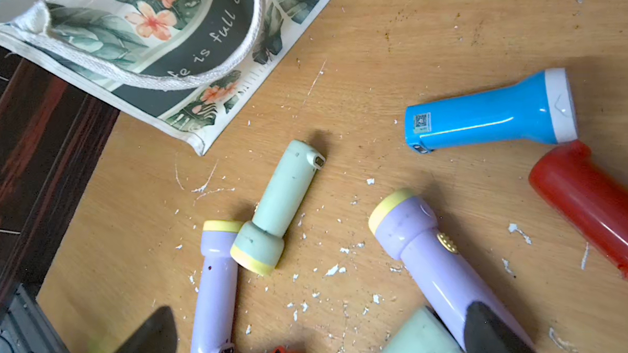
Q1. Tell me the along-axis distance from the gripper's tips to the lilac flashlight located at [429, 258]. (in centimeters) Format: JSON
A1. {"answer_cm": 11.4}

